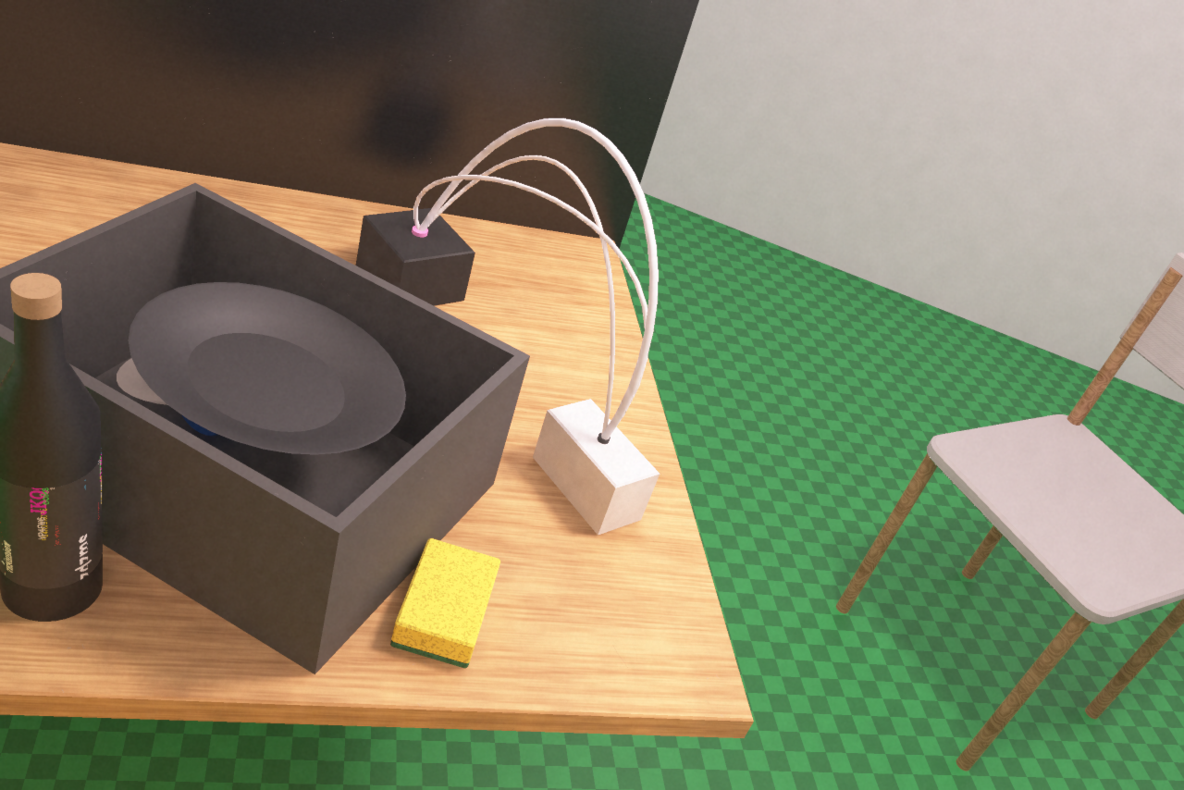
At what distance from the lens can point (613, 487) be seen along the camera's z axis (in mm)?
1074

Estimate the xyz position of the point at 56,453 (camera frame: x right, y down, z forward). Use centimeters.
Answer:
(-37.9, 4.2, 77.1)

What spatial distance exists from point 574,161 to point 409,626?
798mm

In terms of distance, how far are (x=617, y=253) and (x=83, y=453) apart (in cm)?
52.1

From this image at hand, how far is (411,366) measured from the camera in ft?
3.577

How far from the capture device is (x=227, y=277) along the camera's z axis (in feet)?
3.750

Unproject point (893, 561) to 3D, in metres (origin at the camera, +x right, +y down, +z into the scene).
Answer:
(0.668, 0.370, 2.414)

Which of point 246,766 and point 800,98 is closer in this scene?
point 246,766

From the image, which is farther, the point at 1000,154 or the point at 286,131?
the point at 1000,154

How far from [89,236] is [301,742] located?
3.234ft

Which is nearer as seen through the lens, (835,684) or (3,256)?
(3,256)

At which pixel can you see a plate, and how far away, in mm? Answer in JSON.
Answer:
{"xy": [266, 368], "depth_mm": 990}

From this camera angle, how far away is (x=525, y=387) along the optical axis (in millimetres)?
1276

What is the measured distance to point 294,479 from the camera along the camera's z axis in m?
1.060

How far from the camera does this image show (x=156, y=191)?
139.3 centimetres

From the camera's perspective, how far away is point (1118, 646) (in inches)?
94.17

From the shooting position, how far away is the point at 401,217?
1.350m

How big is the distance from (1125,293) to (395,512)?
2.946m
